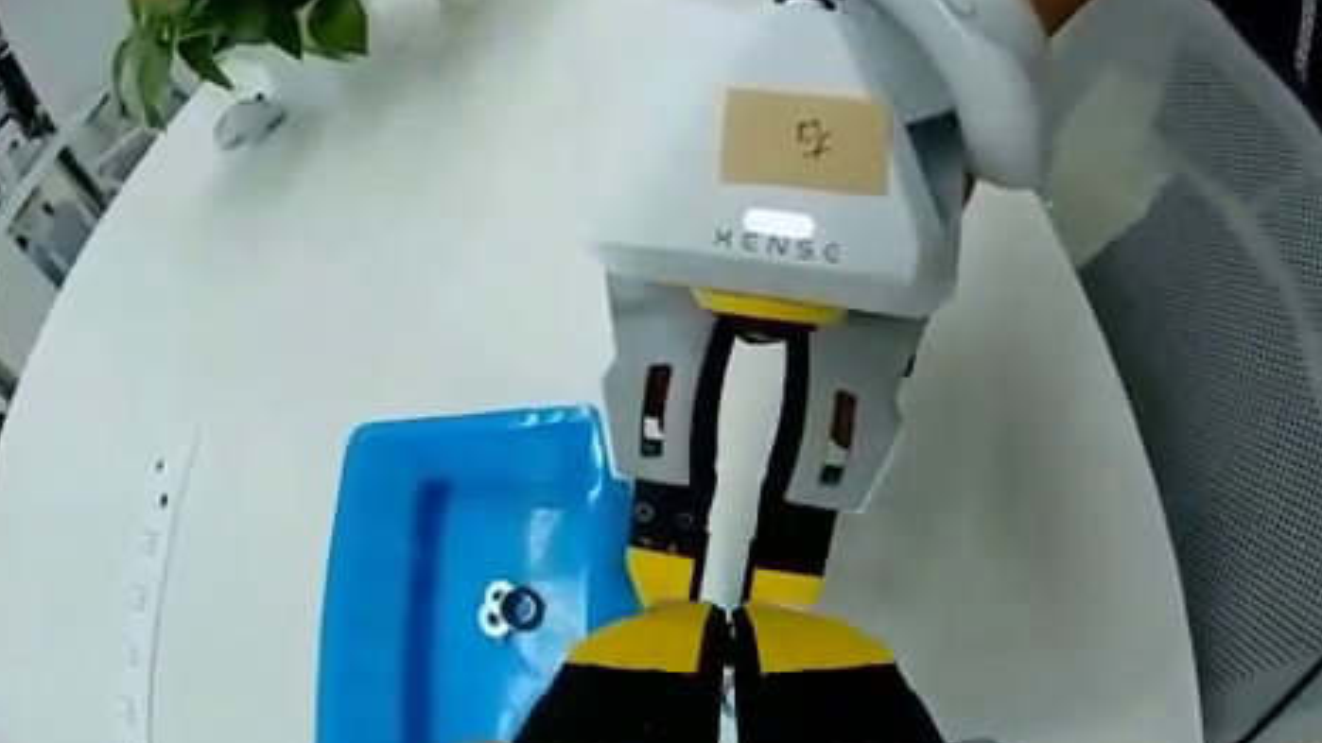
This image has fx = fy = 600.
Query: Along whichever side is longest, how long is the tan sticker? Roughly is fine.
Result: approx. 25 millimetres
Query: Find the real distance, not the image one, between the blue container at (463, 509) and the tan sticker at (798, 140). Roughly is fine.
Result: approx. 240 millimetres
